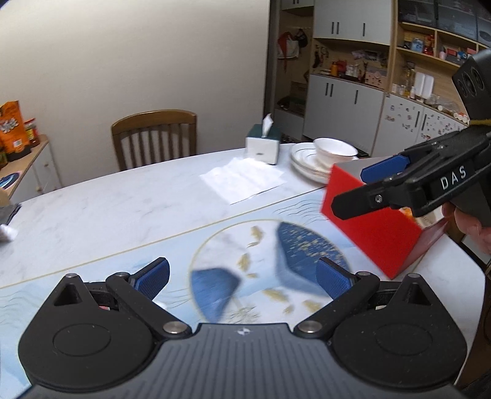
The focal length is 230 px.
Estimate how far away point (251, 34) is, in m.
1.085
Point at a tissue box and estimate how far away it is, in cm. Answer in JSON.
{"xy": [264, 150], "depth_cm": 60.4}
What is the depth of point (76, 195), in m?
0.463
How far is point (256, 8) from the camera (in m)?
0.990
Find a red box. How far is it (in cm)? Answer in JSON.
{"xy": [389, 237], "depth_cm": 30.2}
